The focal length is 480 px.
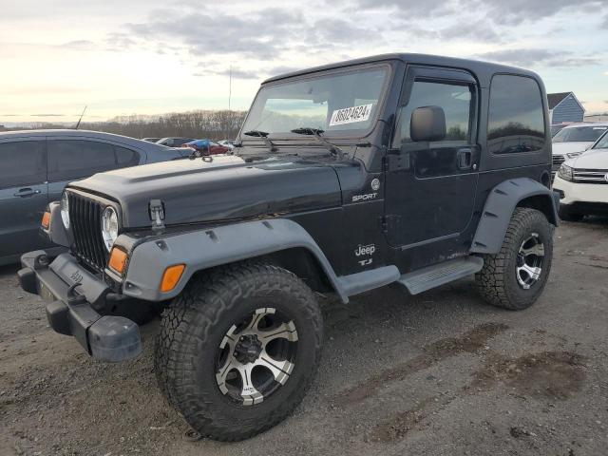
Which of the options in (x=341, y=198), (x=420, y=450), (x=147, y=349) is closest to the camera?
(x=420, y=450)

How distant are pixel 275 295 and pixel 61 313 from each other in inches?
43.9

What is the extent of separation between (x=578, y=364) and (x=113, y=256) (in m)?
3.11

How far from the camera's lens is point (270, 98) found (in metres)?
4.09

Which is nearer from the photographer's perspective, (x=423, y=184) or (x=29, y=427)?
(x=29, y=427)

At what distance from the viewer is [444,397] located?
2936 millimetres

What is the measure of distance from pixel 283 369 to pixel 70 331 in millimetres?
1144

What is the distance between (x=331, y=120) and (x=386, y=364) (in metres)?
1.78

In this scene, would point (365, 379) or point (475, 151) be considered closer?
point (365, 379)

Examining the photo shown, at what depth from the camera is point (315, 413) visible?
2.79 meters

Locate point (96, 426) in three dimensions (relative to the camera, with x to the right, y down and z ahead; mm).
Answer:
(-1176, 1122, 2699)

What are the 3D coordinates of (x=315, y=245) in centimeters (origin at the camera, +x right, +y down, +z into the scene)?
(7, 10, 273)

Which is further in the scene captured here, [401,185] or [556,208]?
[556,208]

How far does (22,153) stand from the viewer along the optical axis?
5.36m

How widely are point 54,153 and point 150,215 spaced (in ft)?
12.5

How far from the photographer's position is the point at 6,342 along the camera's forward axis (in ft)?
12.3

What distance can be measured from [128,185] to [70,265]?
2.41 ft

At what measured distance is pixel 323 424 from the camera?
8.83 feet

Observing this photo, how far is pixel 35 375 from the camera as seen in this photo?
10.6ft

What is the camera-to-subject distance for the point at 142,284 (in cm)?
221

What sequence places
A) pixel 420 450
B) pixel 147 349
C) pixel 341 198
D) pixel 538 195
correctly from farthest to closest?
pixel 538 195, pixel 147 349, pixel 341 198, pixel 420 450

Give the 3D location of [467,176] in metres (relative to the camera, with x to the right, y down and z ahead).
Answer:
(1.30, -0.41, 3.78)

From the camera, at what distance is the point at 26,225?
524cm
